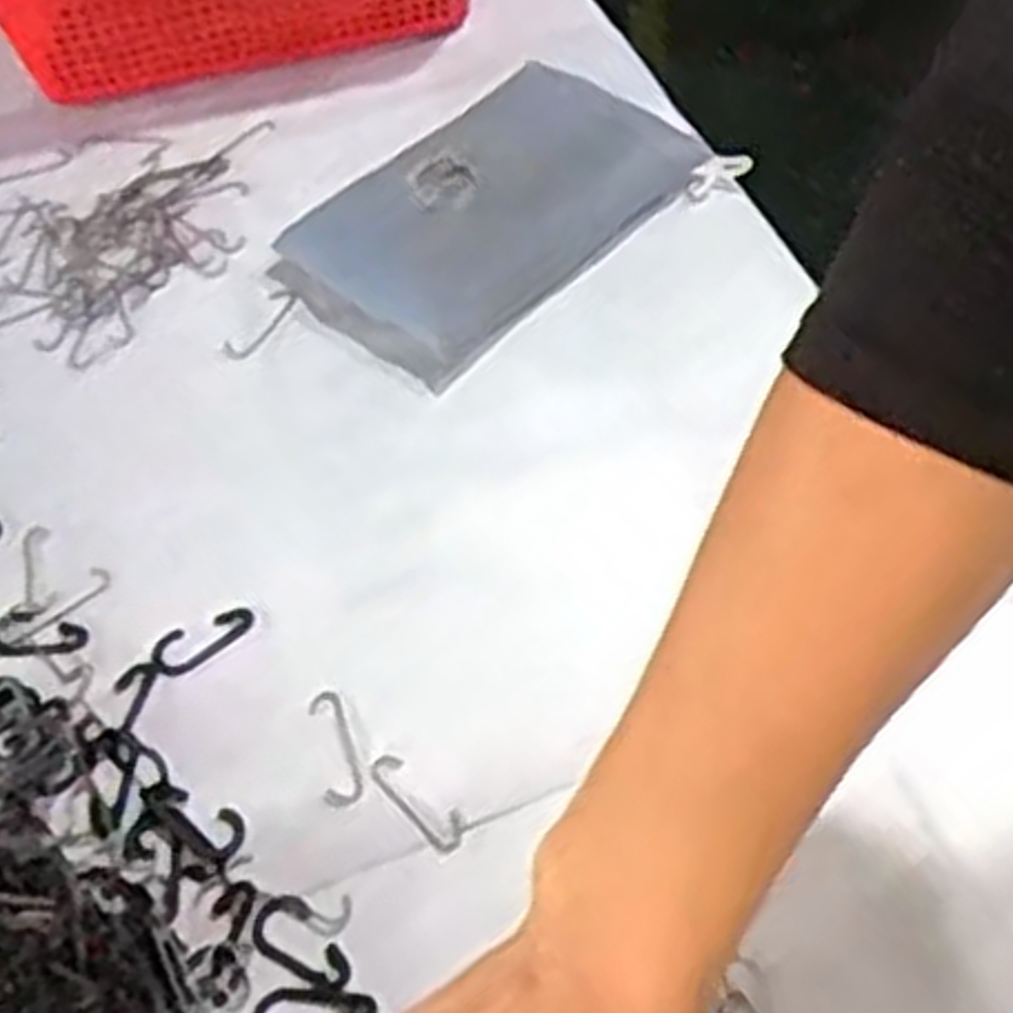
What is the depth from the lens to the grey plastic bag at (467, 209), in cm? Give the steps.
Edge pixels: (336, 332), (622, 97)
Physical size across the view ≈ 16.3 cm
Apparent size = sqrt((622 - 336)^2 + (332 - 97)^2) = 370 px
Focal length ≈ 1520 px
Depth = focal length * physical size / apparent size = 1520 * 16.3 / 370 = 67.0 cm
